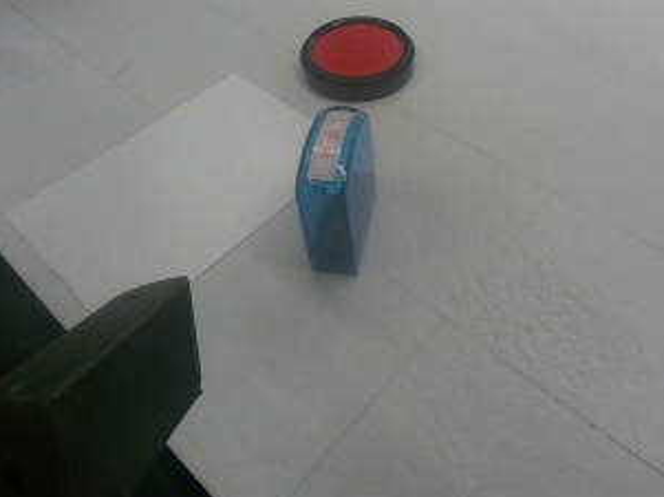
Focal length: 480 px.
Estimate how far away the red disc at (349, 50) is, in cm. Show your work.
Actual span ~ 5.5 cm
Edge pixels: (312, 50), (402, 50)
Span in the image = 402 - 312 = 90 px
Distance = focal length * actual span / span in the image = 480 * 5.5 / 90 = 29.3 cm
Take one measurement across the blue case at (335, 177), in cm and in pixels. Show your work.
Actual span ~ 6.9 cm
Edge pixels: (335, 107), (335, 270)
Span in the image = 270 - 107 = 163 px
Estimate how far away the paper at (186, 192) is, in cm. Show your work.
Actual span ~ 14.7 cm
Edge pixels: (58, 271), (307, 118)
Span in the image = sqrt((307 - 58)**2 + (271 - 118)**2) = 292 px
Distance = focal length * actual span / span in the image = 480 * 14.7 / 292 = 24.2 cm
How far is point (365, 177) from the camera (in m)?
0.21
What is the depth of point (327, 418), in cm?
18.4
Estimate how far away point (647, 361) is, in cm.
19.2
